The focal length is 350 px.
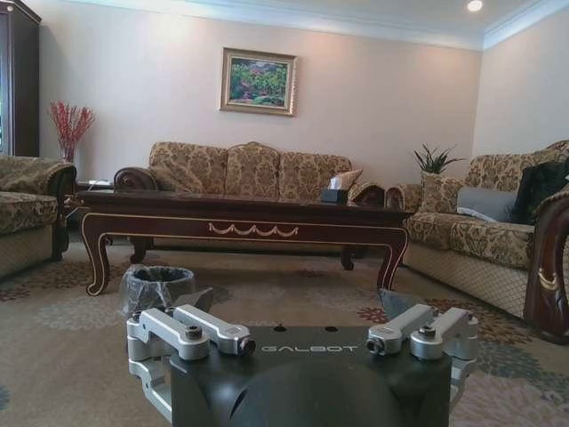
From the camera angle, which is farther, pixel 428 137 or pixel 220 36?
pixel 428 137

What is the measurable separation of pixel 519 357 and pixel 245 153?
2.79m

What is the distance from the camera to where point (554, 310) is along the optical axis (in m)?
1.45

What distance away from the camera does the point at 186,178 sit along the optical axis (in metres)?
2.96

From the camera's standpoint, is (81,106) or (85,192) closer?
(85,192)

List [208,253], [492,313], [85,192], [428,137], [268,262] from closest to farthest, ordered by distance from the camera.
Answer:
[85,192] < [492,313] < [268,262] < [208,253] < [428,137]

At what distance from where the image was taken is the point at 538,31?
3.33 meters

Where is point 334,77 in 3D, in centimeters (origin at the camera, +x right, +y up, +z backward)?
(59.5, 151.8, -381.8)

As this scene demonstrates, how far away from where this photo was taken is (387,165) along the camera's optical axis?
13.003 ft

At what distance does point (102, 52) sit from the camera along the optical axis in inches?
137.40

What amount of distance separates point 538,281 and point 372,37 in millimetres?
3259

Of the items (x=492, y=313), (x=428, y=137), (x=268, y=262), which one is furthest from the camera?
(x=428, y=137)

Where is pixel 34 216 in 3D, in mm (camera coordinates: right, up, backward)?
(-1326, -4, -1857)

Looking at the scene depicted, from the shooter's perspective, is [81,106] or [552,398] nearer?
[552,398]

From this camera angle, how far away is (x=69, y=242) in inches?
114.50

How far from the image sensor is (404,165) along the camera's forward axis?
3.99m

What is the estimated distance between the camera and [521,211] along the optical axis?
1.99m

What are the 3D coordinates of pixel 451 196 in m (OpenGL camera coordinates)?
(1.281, 0.148, -2.603)

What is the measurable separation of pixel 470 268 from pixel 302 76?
269.5 centimetres

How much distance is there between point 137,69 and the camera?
354.9cm

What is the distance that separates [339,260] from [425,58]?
8.739ft

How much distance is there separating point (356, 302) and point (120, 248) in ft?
6.46

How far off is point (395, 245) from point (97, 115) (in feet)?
10.57
